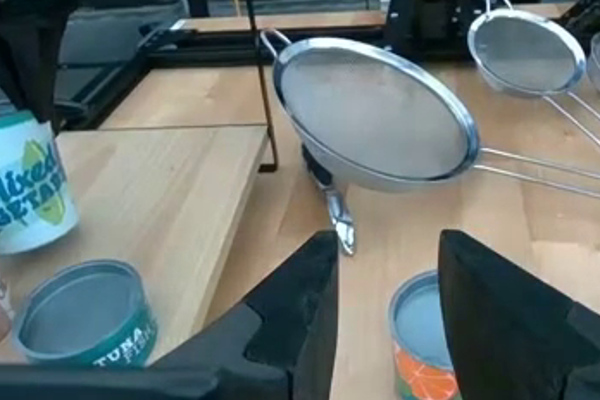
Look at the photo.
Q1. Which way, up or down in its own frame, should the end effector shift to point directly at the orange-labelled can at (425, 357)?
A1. down

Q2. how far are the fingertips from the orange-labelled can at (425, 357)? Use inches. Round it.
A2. 7

